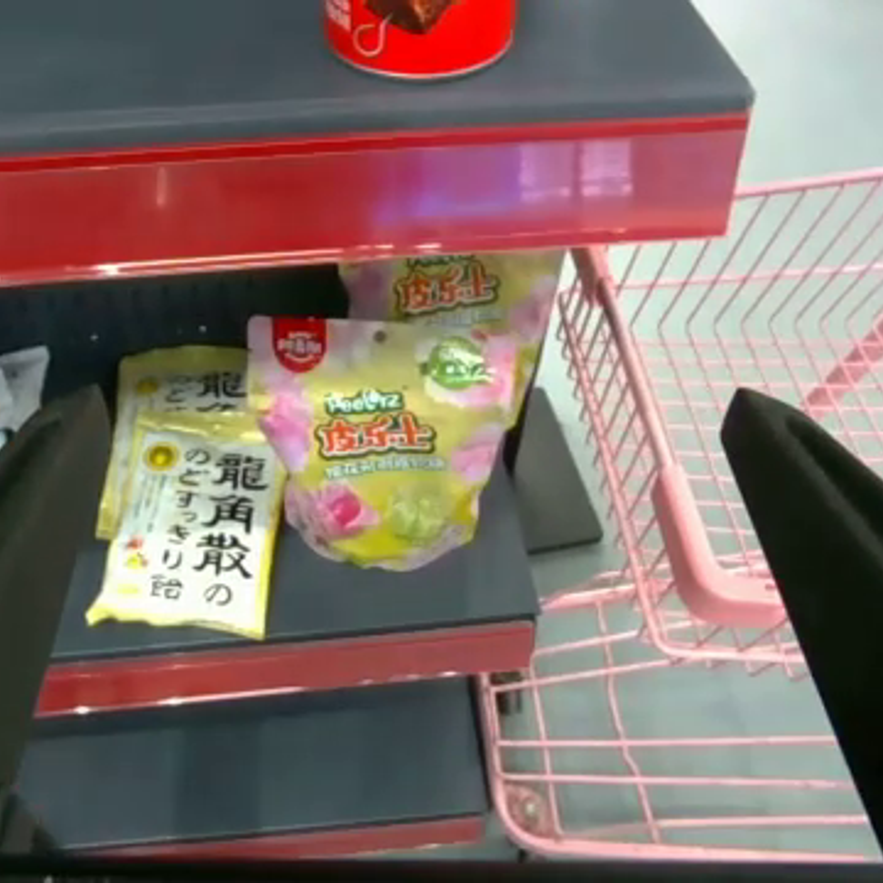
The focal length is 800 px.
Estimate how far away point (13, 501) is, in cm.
9.6
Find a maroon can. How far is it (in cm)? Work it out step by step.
Position in the image: (405, 38)
Opposite edges: (329, 40), (511, 40)
Size in the image = 511 - 329 = 182 px
Physical size ≈ 6.2 cm
Depth = focal length * physical size / size in the image = 800 * 6.2 / 182 = 27.3 cm
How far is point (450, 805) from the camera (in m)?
0.888
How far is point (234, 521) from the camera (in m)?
0.637
